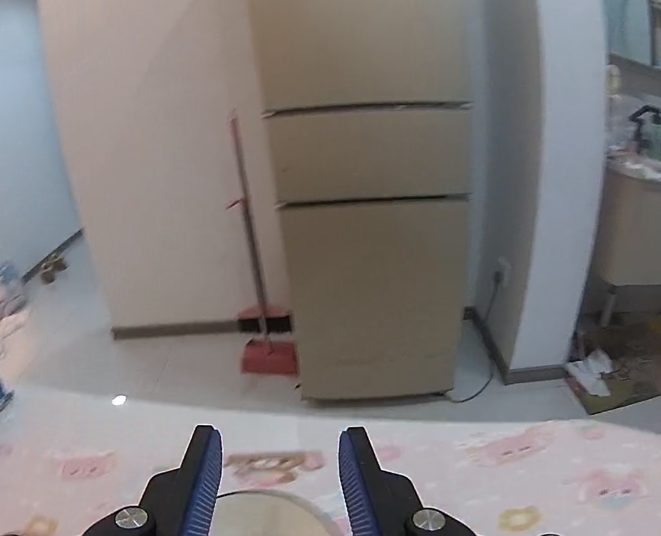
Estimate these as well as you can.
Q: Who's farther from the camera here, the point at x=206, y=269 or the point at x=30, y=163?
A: Comparing the point at x=206, y=269 with the point at x=30, y=163, the object at greater depth is the point at x=30, y=163.
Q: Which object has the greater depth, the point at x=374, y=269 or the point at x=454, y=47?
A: Of the point at x=374, y=269 and the point at x=454, y=47, the one sitting further away is the point at x=374, y=269.
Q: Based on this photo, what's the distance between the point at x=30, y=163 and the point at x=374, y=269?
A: The actual distance between the point at x=30, y=163 and the point at x=374, y=269 is close to 2.91 m.
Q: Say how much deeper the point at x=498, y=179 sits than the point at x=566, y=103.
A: The point at x=498, y=179 is more remote from the camera than the point at x=566, y=103 by 0.43 m.
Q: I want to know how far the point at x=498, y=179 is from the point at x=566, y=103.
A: The point at x=498, y=179 and the point at x=566, y=103 sit about 0.47 m from each other.
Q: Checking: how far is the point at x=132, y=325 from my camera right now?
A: Seen from the camera, the point at x=132, y=325 lies at a depth of 1.82 m.
